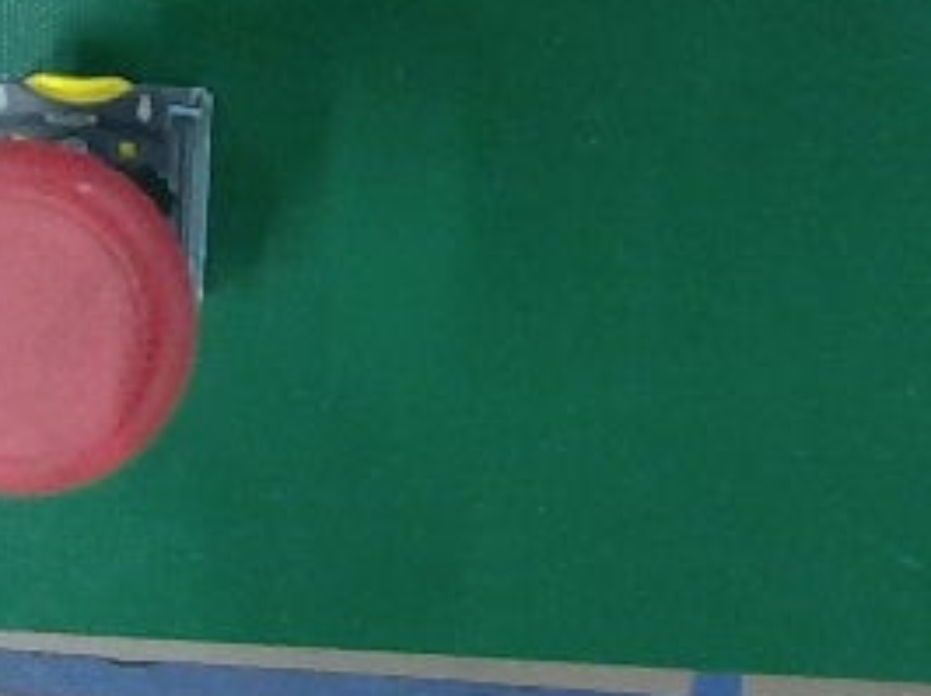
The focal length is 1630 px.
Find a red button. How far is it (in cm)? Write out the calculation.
Position in the image: (15, 285)
Opposite edges: (15, 141), (15, 491)
Span in the image = 491 - 141 = 350 px
Physical span ~ 4.0 cm
Depth = focal length * physical span / span in the image = 1630 * 4.0 / 350 = 18.6 cm
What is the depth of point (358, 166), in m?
0.24
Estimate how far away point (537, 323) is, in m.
0.24
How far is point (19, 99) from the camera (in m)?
0.24
